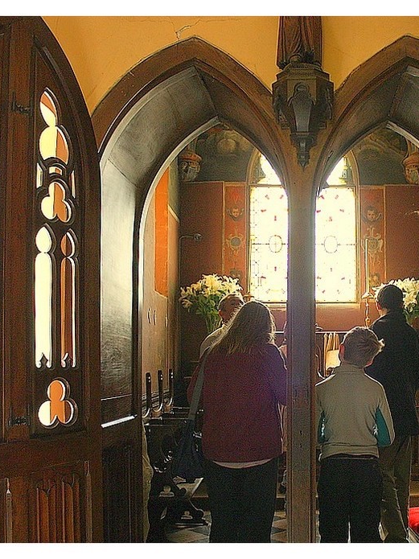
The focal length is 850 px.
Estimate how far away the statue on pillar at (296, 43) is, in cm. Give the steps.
Edges: (282, 16), (282, 69)
Physical size: about 23.8 cm
Size in pixels = 69 - 16 = 53 px
Depth = focal length * physical size / size in pixels = 850 * 23.8 / 53 = 381.7 cm
